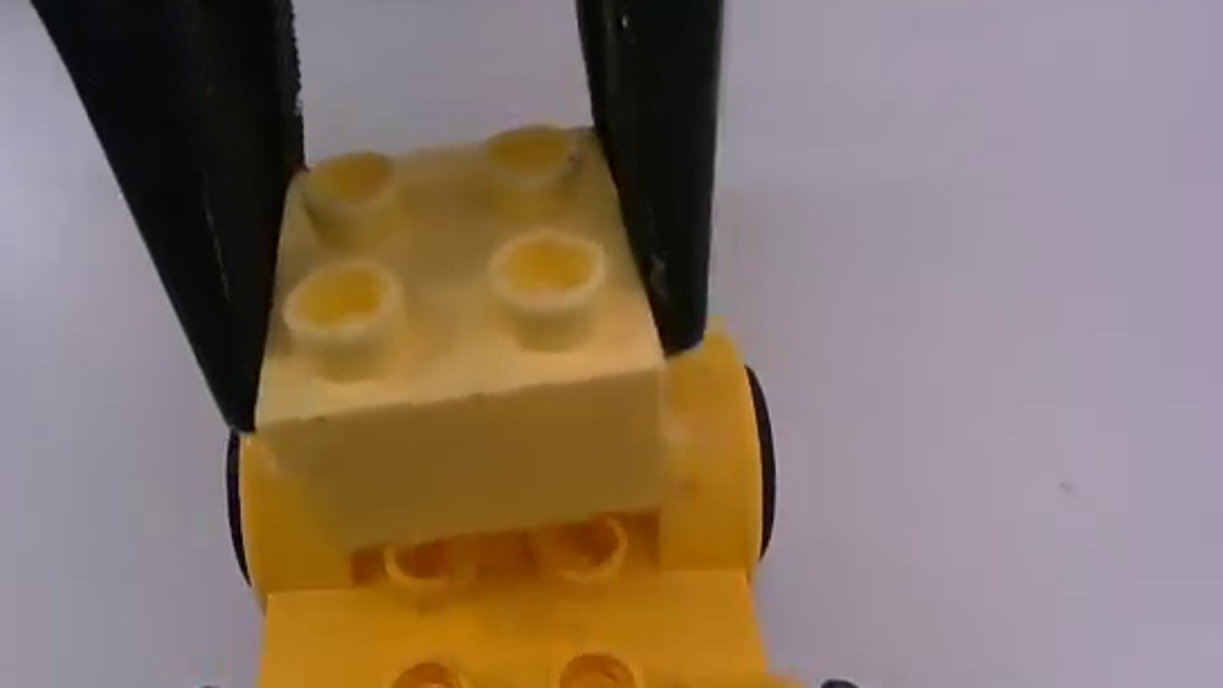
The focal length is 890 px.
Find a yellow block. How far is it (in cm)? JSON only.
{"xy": [461, 381], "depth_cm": 7.2}
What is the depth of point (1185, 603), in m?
0.110
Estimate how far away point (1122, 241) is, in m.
0.155
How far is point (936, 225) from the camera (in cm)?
15.8
